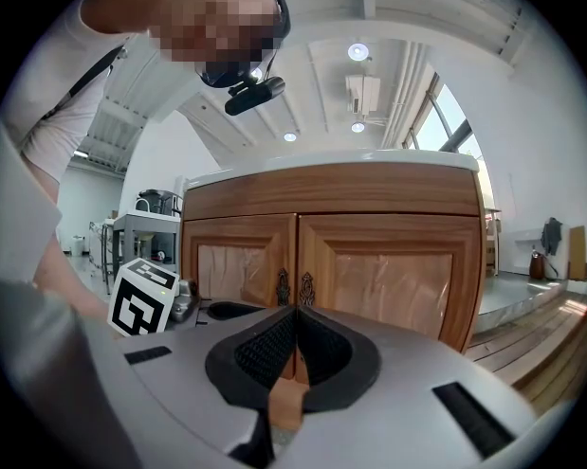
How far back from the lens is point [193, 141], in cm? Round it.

332 centimetres.

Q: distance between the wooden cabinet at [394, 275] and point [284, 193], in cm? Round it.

20 centimetres.

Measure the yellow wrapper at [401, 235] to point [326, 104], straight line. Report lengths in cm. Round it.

Yellow wrapper not found.

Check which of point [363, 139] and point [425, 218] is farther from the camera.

Point [363, 139].

